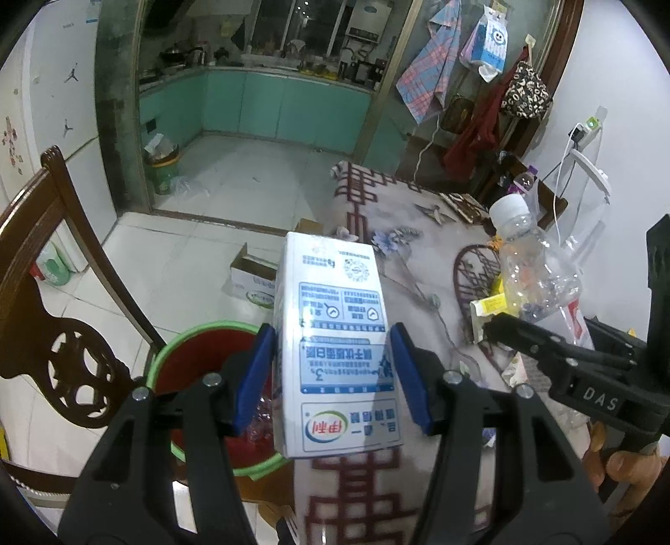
(1) Can you tell how far the spot at 324,130 is from the camera? Use centimetres. Reply in plain English.
Solution: It's about 235.9 cm away.
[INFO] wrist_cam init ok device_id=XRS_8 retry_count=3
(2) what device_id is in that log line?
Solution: device_id is XRS_8
(3) From the camera's viewpoint, is the spot at 160,219 closer in than the spot at 358,121?
Solution: yes
(4) in the picture how much farther away the spot at 275,110 is than the spot at 367,217
Use centimetres. Reply in plain English.
Solution: I'd say 163.7 cm.
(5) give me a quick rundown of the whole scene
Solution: A gripper is holding a white and blue carton upside down over the edge of a table with a patterned cloth, and a hand holds a second gripper on the right. A wooden chair and a bin with a green rim are on the left, on a white tiled floor. Behind them is a kitchen with a long counter, and bags and a checked cloth hang near the doorway.
(6) Could you check which is nearer to the camera, the milk carton @ 335,352 or the red bin @ 197,356? Reply in plain English.
Solution: That would be the milk carton.
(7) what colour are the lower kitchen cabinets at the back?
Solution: The lower kitchen cabinets are a teal green.
